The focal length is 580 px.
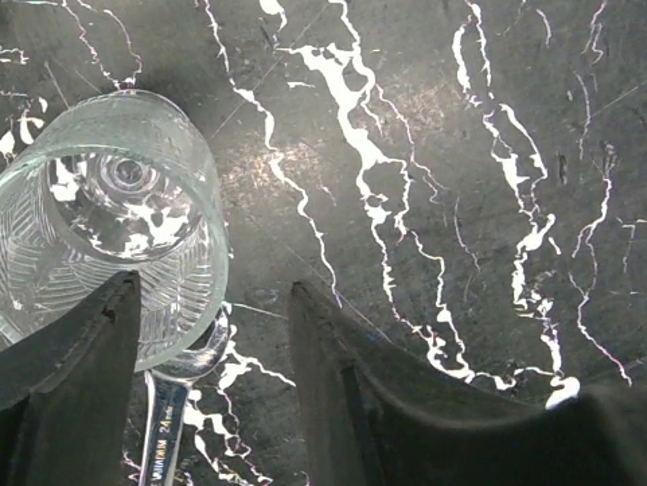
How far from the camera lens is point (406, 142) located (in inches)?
10.68

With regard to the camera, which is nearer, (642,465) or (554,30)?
(642,465)

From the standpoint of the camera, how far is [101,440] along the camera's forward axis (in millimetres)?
97

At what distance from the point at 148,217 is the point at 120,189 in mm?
18

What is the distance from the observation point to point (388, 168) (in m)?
0.27

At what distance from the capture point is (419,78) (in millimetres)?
261

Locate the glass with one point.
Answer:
(98, 226)

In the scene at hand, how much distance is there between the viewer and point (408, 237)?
0.29 metres

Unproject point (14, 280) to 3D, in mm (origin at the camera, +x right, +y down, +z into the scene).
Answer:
(-85, 11, 149)

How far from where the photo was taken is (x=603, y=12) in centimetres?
26.8

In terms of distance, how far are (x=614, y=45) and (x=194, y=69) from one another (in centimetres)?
18.4

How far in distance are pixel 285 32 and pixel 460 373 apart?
0.20 metres

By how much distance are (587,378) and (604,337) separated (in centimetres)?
2.7

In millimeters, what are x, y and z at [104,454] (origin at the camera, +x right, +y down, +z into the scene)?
(-39, 37, 99)

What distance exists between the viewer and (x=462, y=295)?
1.021 feet

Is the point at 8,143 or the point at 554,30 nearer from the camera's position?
the point at 8,143

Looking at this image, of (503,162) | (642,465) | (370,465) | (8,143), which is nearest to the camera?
(642,465)

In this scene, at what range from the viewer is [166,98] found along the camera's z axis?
0.24 m
